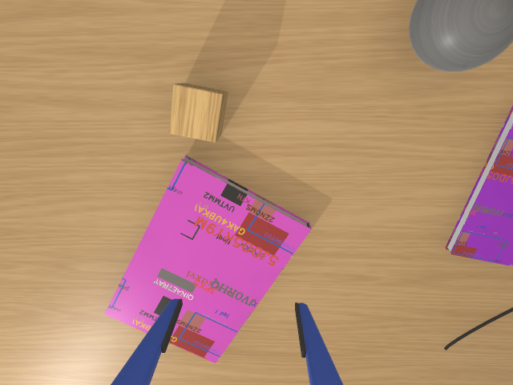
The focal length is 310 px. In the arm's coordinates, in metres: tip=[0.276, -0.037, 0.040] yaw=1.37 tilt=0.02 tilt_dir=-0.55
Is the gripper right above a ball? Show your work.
Ball: pixel (460, 32)
Going straight down, the gripper lands at: (249, 214)
Gap right in the picture: about 0.128 m
Gap up in the picture: about 0.145 m
Picture right, in the arm's axes = (cos(yaw), sin(yaw)) = (cos(1.37), sin(1.37)) = (0.199, 0.980)
Picture up, in the arm's axes = (-sin(yaw), cos(yaw)) = (-0.980, 0.199)
Move = gap right * picture right + gap up * picture up = 0.128 * (0.199, 0.980) + 0.145 * (-0.980, 0.199) = (-0.117, 0.154) m
New position = tip + move = (0.276, -0.037) + (-0.117, 0.154) = (0.159, 0.117) m
Distance to move = sqrt((-0.117)^2 + 0.154^2) = 0.193 m
Lined up (within 0.02 m)? 0.193 >= 0.02, so no
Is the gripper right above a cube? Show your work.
Cube: pixel (197, 111)
Going straight down, the gripper lands at: (249, 214)
Gap right in the picture: about -0.039 m
Gap up in the picture: about 0.091 m
Picture right, in the arm's axes = (cos(yaw), sin(yaw)) = (cos(1.37), sin(1.37)) = (0.199, 0.980)
Picture up, in the arm's axes = (-sin(yaw), cos(yaw)) = (-0.980, 0.199)
Move = gap right * picture right + gap up * picture up = -0.039 * (0.199, 0.980) + 0.091 * (-0.980, 0.199) = (-0.097, -0.020) m
New position = tip + move = (0.276, -0.037) + (-0.097, -0.020) = (0.179, -0.057) m
Distance to move = sqrt((-0.097)^2 + (-0.020)^2) = 0.099 m
Lined up (within 0.02 m)? 0.099 >= 0.02, so no
